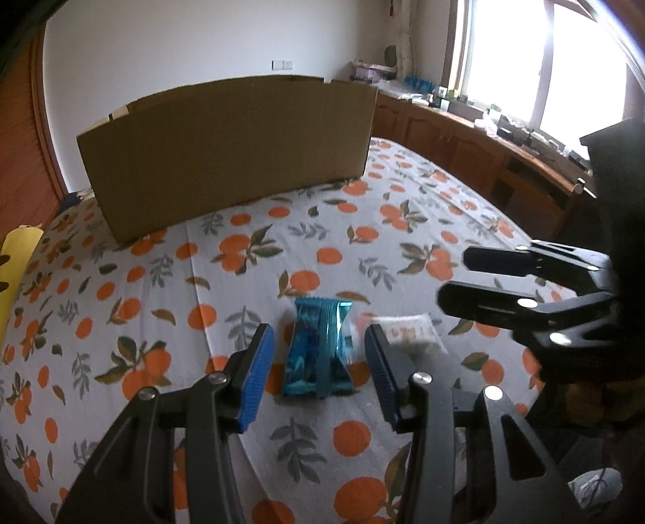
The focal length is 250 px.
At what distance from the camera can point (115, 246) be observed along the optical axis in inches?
7.49

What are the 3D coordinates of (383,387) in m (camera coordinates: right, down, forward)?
(0.023, 0.043, 0.079)

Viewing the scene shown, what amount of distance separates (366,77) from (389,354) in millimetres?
2213

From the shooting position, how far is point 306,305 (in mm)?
150

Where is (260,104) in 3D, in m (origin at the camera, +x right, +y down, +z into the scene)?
(-0.052, -0.143, 0.178)

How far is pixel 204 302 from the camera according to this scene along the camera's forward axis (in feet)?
0.524

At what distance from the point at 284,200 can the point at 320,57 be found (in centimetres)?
211.1

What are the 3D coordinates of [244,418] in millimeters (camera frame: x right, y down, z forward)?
(-24, 49, 67)

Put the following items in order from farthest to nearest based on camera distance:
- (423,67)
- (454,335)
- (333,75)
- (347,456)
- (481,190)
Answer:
1. (333,75)
2. (423,67)
3. (481,190)
4. (454,335)
5. (347,456)

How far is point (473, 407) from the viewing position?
0.061 m

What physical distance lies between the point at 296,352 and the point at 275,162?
0.186 meters

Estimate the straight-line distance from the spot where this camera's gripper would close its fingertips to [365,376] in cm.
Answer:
3.9

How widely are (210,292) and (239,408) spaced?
0.115 m

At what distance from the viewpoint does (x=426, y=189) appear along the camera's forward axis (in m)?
0.307

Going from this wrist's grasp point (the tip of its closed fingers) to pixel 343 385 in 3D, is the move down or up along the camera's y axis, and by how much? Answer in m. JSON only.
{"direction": "down", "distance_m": 0.029}

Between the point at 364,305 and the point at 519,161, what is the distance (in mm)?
1326

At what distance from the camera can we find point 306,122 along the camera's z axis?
215mm

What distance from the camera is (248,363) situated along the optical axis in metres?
0.085

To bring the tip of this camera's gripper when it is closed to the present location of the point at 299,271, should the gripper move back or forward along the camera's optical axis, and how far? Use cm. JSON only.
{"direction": "forward", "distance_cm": 5.6}

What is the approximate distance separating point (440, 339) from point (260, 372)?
0.406 ft

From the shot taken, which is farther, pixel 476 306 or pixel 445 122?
pixel 445 122

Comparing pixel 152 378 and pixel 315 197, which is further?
pixel 315 197

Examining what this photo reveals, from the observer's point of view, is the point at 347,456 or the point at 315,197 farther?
the point at 315,197

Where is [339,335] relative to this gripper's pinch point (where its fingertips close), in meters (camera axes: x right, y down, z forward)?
(0.011, 0.004, 0.008)

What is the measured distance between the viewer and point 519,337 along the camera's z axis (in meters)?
0.081

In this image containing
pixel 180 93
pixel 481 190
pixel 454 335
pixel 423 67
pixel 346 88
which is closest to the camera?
pixel 454 335

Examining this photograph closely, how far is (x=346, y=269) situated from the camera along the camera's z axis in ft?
0.630
